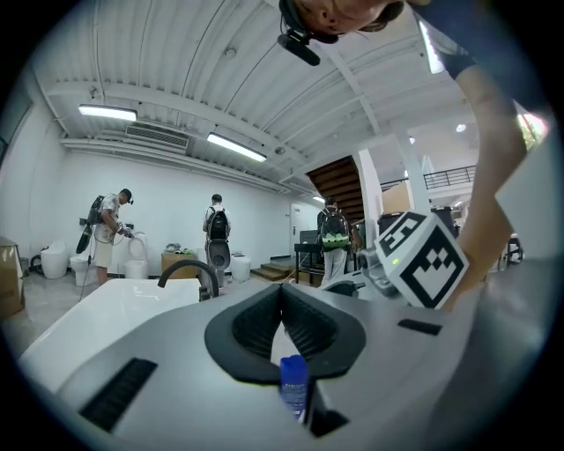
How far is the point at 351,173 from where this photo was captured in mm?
3016

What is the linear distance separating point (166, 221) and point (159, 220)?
0.136 meters

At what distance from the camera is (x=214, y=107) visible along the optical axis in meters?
1.580

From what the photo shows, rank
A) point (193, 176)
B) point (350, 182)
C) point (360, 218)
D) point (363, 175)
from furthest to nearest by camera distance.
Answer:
1. point (360, 218)
2. point (350, 182)
3. point (193, 176)
4. point (363, 175)

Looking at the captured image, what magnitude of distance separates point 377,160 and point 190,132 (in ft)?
18.681

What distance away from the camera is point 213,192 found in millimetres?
3120

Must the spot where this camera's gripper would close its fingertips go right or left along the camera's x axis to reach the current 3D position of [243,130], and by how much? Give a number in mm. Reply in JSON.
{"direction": "left", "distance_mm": 627}

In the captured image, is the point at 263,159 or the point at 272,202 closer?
the point at 263,159

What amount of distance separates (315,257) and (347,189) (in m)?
2.031

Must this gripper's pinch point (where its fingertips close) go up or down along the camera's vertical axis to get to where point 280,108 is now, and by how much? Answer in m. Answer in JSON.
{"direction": "up", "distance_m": 1.816}

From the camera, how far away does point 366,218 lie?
2.184m

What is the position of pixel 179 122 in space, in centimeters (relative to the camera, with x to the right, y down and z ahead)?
(-179.7, -177.3, 170.4)

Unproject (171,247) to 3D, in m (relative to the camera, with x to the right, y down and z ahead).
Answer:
(-2.141, 0.505, 2.179)

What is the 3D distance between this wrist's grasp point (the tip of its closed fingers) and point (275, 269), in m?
3.426

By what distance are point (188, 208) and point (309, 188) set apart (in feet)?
12.365

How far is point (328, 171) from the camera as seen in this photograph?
3.275 m

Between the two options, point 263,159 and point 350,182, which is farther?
point 350,182

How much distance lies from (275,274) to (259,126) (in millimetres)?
3137

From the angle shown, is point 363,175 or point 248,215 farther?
point 248,215

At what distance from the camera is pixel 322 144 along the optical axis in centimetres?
251.6

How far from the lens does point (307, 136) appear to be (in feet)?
7.688

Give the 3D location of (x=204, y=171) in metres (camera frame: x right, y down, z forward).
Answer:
(-1.846, -1.230, 2.875)

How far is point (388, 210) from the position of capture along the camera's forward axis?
3.176 metres

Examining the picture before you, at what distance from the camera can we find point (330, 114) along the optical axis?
1763 millimetres

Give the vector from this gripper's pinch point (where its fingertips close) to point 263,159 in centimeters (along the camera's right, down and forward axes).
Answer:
(-33.0, -131.4, 244.1)

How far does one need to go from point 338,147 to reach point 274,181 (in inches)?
90.76

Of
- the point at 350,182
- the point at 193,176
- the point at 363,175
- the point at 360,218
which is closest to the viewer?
the point at 363,175
